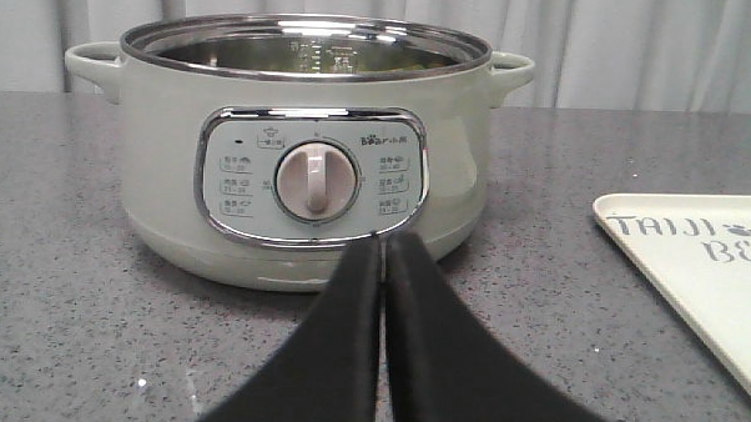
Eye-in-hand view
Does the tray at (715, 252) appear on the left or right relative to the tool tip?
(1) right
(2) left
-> (1) right
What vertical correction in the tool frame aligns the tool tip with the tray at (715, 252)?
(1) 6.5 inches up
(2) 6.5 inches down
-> (2) 6.5 inches down
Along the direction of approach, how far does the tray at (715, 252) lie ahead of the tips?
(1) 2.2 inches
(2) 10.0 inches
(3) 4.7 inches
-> (2) 10.0 inches
